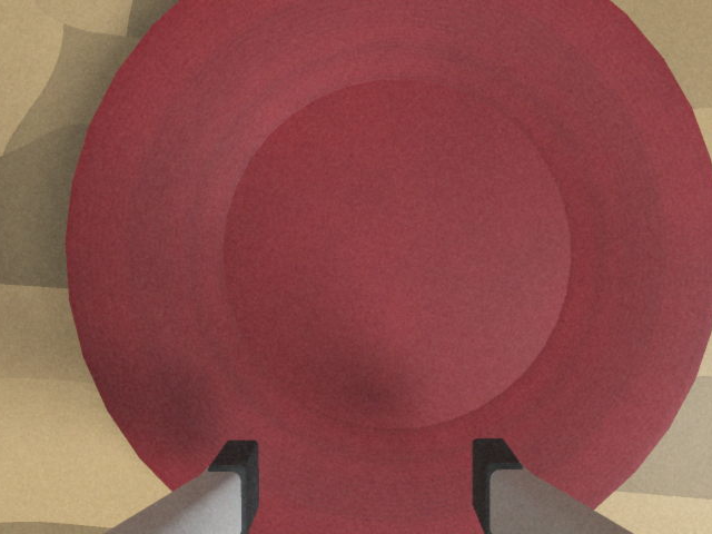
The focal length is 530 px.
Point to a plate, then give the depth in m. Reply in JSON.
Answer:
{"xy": [394, 250], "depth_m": 0.177}

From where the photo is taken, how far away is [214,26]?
16.3 centimetres

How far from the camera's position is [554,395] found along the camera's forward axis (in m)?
0.18

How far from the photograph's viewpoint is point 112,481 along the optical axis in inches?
7.19

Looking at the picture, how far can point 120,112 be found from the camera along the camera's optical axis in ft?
0.53

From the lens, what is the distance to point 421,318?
0.18m

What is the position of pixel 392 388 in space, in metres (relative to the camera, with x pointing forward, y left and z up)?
(0.179, -0.012, -0.042)

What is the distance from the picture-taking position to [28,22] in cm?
17.6

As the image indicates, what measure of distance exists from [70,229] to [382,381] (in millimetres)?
109

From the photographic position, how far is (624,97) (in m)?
0.17

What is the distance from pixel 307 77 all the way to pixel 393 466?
13.1 centimetres

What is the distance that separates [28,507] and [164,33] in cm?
16.3

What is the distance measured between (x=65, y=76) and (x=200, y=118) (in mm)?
51

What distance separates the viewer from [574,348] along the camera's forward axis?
177mm

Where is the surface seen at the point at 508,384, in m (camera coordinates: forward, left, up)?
(0.180, -0.053, -0.040)
